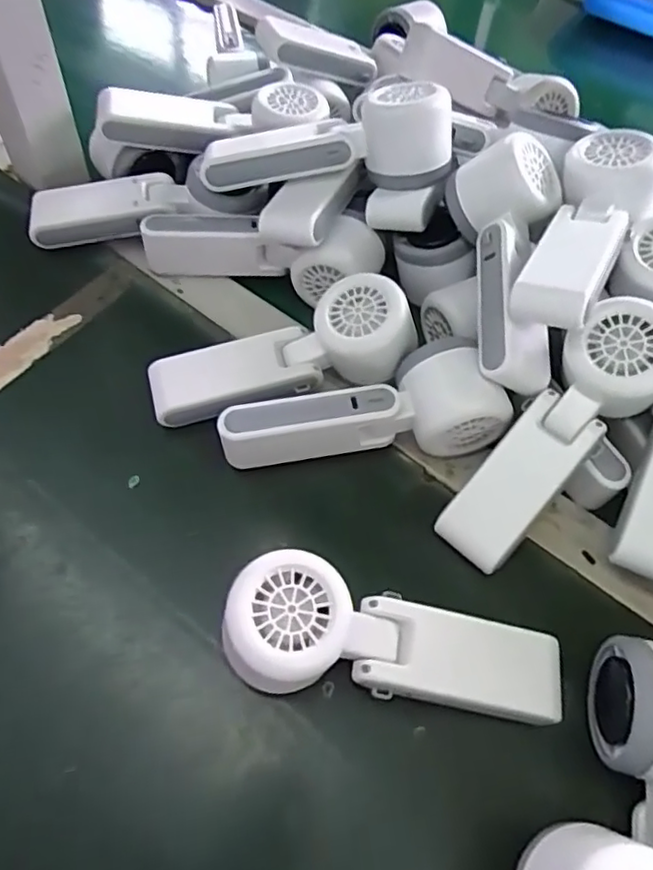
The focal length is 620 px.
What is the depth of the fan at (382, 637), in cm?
30.4
